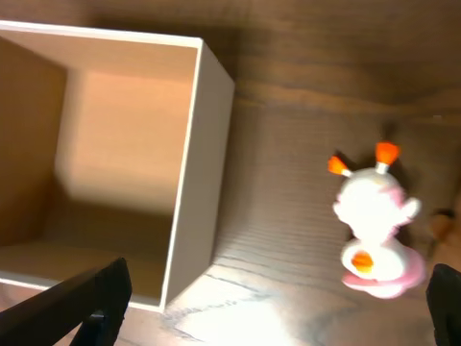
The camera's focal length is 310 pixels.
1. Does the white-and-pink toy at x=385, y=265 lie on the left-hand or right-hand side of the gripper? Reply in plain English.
The lateral correction needed for the white-and-pink toy at x=385, y=265 is to the right.
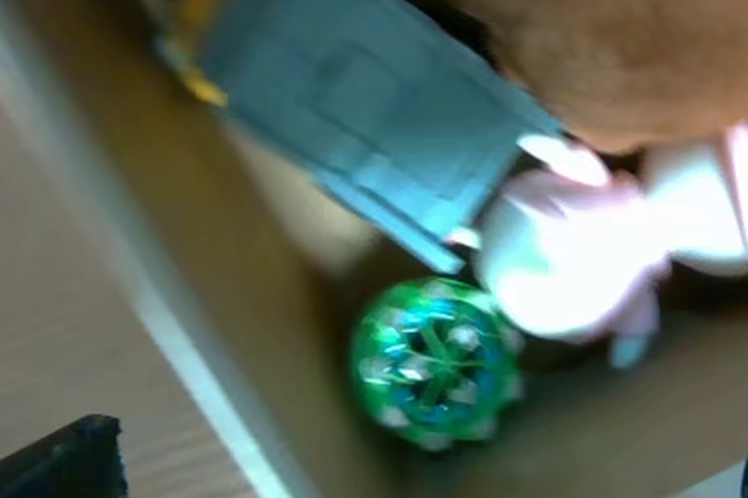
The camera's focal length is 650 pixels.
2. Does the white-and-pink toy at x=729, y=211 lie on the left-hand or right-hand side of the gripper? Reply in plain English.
The lateral correction needed for the white-and-pink toy at x=729, y=211 is to the right.
